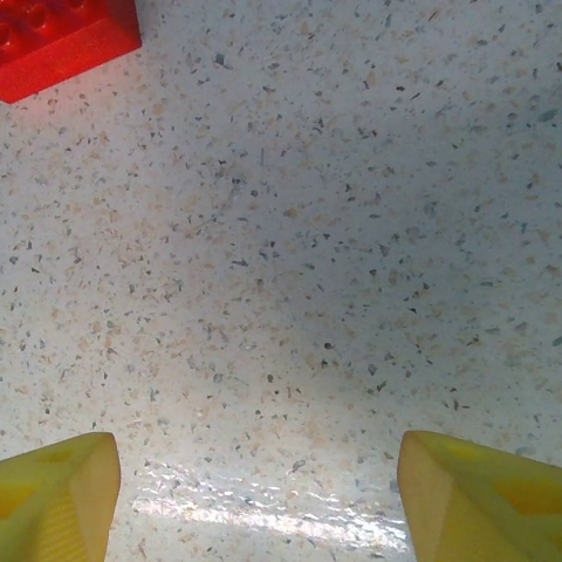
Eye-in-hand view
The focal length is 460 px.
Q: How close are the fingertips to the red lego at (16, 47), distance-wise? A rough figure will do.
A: ~16 cm
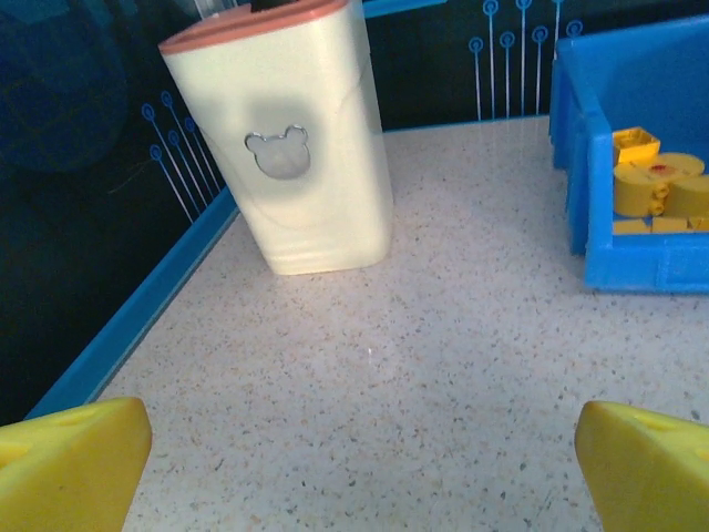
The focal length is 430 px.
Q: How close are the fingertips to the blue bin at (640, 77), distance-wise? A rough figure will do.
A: ~44 cm
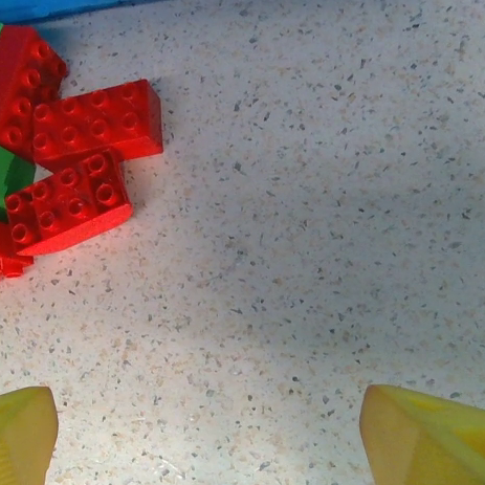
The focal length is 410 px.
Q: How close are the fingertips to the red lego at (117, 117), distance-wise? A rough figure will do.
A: ~15 cm
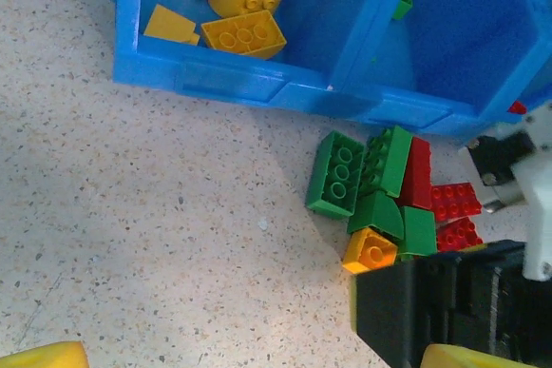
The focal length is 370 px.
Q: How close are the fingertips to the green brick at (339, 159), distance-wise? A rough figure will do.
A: ~23 cm
